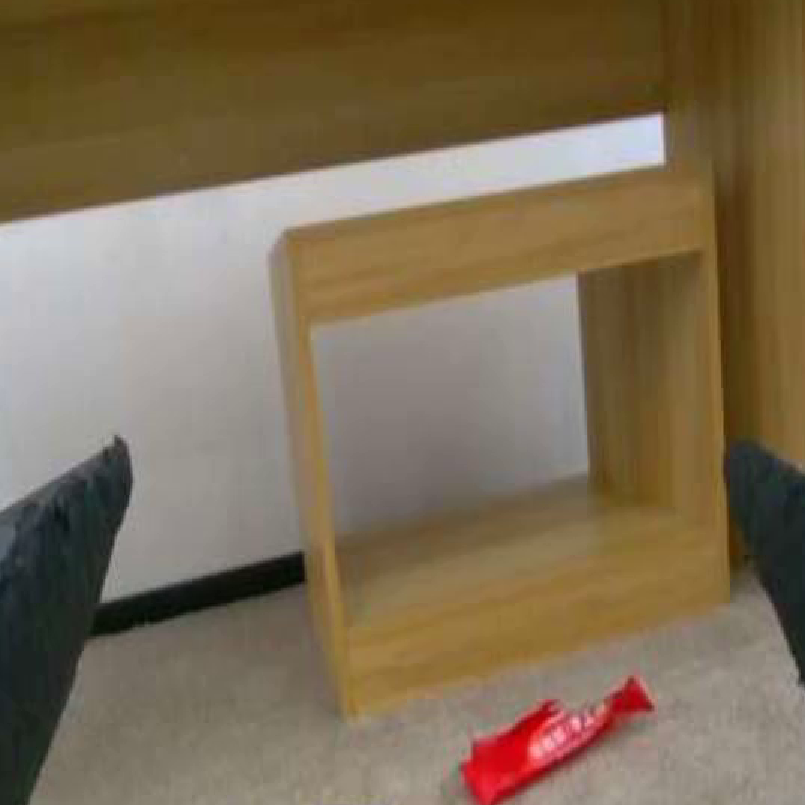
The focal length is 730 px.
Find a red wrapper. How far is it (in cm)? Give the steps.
Position in the image: (507, 760)
Edge pixels: (467, 783), (638, 679)
Span in pixels = √((638 - 467)² + (783 - 679)²) = 200 px
Real span ≈ 22.2 cm
Depth = focal length · real span / span in pixels = 730 · 22.2 / 200 = 81.0 cm
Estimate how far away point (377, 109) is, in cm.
107.3
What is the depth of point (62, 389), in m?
1.291
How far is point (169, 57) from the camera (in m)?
1.006
